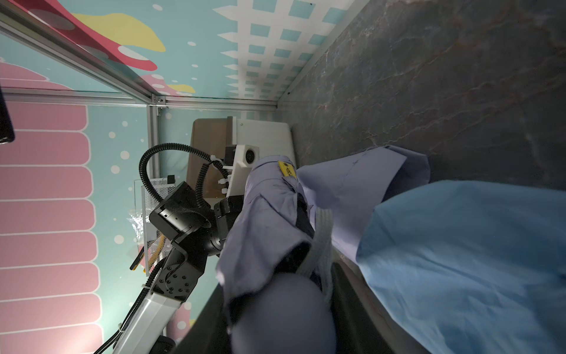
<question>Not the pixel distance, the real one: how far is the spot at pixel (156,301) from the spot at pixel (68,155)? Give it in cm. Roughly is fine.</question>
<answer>65 centimeters.</answer>
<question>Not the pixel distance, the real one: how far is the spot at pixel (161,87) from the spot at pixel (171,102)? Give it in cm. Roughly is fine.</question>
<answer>8 centimeters.</answer>
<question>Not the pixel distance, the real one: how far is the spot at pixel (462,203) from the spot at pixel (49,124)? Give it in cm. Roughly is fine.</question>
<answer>101 centimeters.</answer>
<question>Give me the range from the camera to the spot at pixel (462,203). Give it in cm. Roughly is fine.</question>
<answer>8 centimeters.</answer>
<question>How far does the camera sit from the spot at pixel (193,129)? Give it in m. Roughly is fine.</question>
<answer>0.42 meters.</answer>
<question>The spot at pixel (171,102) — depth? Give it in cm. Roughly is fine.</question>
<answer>68 centimeters.</answer>
